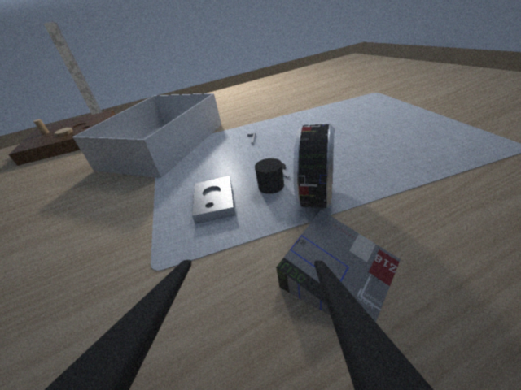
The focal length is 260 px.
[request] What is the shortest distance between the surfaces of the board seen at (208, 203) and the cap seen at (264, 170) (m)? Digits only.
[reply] 0.033
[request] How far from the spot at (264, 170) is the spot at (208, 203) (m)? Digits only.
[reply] 0.075
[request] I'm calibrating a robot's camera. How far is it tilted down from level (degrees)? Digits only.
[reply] 37
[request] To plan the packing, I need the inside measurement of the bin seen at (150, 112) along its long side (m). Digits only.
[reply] 0.190
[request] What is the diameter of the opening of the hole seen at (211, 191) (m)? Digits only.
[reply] 0.023
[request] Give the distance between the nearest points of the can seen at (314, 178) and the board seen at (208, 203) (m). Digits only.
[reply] 0.069
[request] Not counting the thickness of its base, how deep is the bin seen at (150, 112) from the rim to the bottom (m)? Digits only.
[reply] 0.060
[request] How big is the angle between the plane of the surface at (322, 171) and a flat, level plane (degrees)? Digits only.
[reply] 63
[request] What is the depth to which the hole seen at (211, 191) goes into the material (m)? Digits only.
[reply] 0.004
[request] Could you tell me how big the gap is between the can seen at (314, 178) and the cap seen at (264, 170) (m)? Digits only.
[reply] 0.023
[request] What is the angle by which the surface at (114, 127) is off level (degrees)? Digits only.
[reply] 90
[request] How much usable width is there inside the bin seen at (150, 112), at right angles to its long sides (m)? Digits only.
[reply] 0.140
